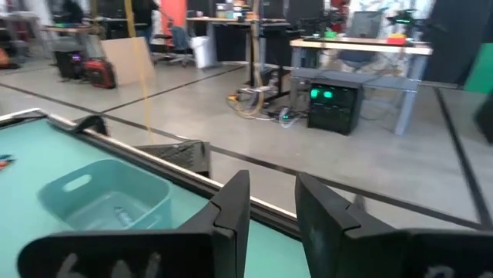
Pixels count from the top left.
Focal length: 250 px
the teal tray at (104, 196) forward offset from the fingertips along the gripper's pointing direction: 222 mm
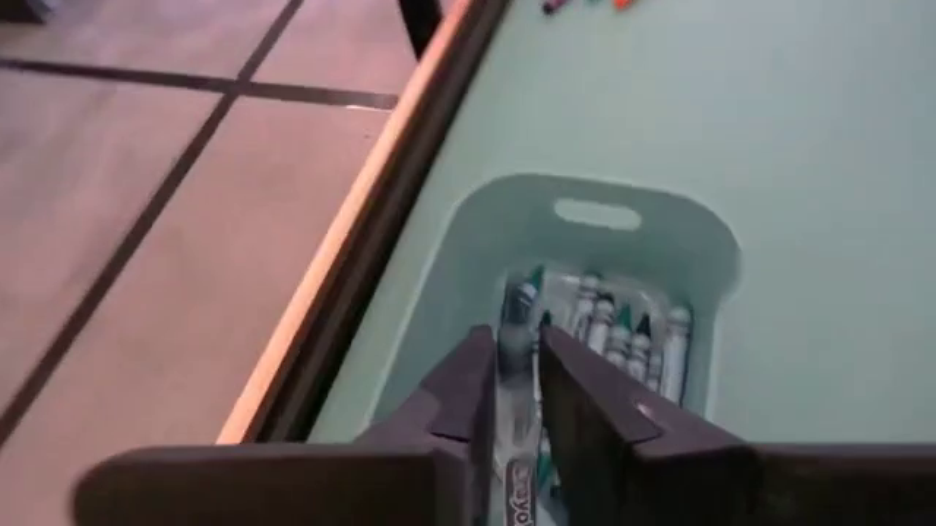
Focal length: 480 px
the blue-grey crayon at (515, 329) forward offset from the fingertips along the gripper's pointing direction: 82 mm
